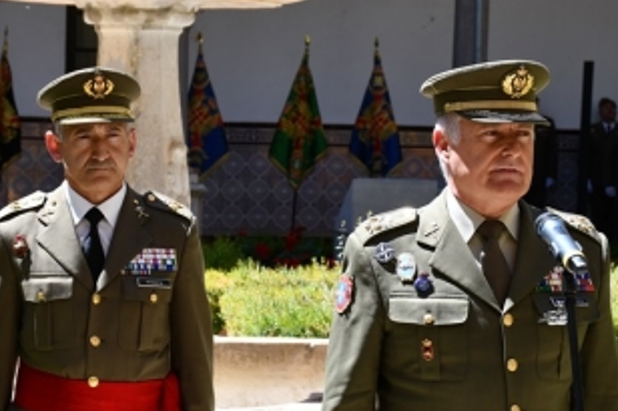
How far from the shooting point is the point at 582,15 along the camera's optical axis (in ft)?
72.5

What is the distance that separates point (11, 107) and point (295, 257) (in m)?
4.89

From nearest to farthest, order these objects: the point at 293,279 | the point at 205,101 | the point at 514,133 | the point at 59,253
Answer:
the point at 514,133 → the point at 59,253 → the point at 293,279 → the point at 205,101

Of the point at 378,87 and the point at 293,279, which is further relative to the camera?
the point at 378,87

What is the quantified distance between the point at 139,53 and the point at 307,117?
12881 mm

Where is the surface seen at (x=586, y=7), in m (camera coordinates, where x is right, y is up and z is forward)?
(3.18, 2.28, 22.12)

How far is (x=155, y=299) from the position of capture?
4.76m

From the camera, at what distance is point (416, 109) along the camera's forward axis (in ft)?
71.5

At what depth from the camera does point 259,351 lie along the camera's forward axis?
28.0 ft

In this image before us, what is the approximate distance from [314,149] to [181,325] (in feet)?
52.2

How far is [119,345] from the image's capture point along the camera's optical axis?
185 inches

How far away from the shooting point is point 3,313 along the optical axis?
4685mm

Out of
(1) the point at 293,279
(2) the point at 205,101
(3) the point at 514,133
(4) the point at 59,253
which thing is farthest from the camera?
(2) the point at 205,101

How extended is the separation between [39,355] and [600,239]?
142 cm

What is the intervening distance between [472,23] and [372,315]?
1373 cm

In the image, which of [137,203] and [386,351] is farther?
[137,203]

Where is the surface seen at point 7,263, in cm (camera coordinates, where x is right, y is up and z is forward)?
(-75, -14, 474)

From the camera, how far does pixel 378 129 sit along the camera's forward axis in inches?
819

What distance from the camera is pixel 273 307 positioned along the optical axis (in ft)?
36.0

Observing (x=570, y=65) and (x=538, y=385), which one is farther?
(x=570, y=65)

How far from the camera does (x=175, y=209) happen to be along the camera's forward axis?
495 centimetres

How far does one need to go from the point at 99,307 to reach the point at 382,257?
0.94 metres

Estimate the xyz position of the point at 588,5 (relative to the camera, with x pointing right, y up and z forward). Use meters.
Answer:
(3.21, 2.30, 22.12)
